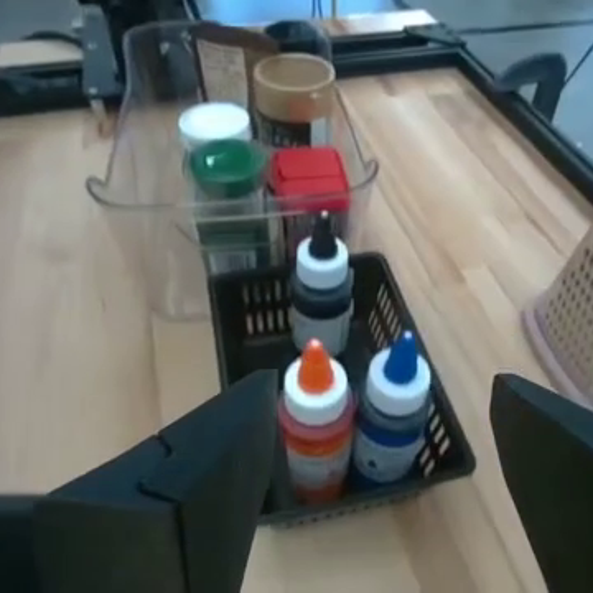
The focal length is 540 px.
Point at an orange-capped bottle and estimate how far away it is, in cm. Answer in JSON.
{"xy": [318, 409], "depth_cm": 22.5}
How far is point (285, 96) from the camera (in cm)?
37.2
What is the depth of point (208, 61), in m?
0.425
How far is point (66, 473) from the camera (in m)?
0.297
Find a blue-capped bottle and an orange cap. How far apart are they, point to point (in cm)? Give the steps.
Blue-capped bottle: pixel (394, 402), depth ≈ 23.1 cm
Orange cap: pixel (313, 373), depth ≈ 22.5 cm
Difference in the image plane ≈ 3.7 cm
Depth difference = 23.1 - 22.5 = 0.6 cm
Distance = √(difference in the image plane² + depth difference²) = √(3.7² + 0.6²) = 3.7 cm
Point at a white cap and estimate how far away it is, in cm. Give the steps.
Position in the image: (211, 122)
Edges: (180, 129), (250, 117)
Apparent size = √((250 - 180)² + (129 - 117)²) = 71 px
Real size ≈ 4.5 cm
Distance = focal length · real size / apparent size = 540 · 4.5 / 71 = 34.2 cm
